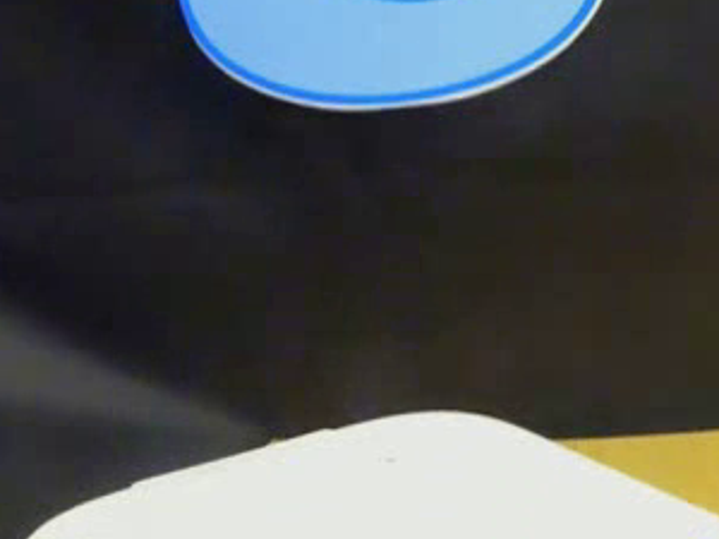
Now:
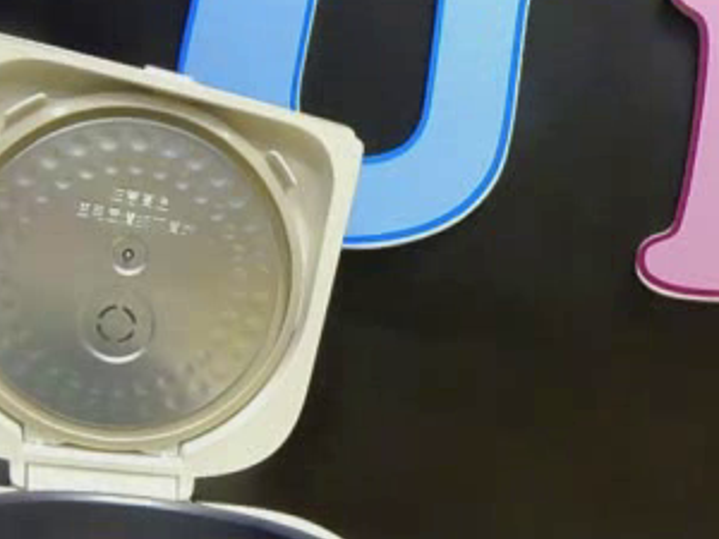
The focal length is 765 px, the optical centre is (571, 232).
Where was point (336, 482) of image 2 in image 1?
[487, 357]
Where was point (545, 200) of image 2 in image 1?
[664, 6]
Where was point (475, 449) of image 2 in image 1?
[633, 295]
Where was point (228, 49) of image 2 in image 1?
out of view
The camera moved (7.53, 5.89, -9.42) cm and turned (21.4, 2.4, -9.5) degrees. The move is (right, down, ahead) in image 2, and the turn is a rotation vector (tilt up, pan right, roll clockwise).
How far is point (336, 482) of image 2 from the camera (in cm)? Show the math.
Same point in image 1: (487, 357)
Lens distortion: too large to triangulate
Depth: about 59.1 cm
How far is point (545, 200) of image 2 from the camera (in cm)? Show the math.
Same point in image 1: (664, 6)
Lens distortion: too large to triangulate
Depth: about 59.9 cm
